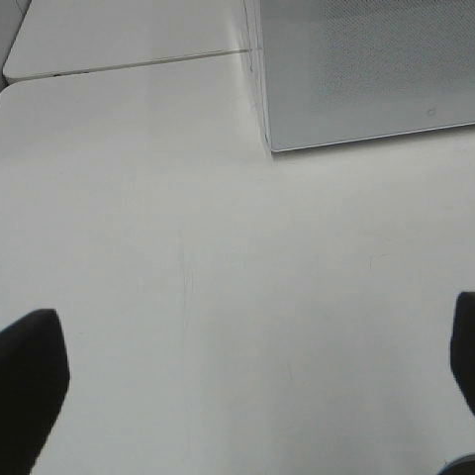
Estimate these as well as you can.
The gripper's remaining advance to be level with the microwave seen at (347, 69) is 38.0 cm.
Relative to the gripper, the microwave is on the right.
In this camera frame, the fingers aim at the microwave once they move up.
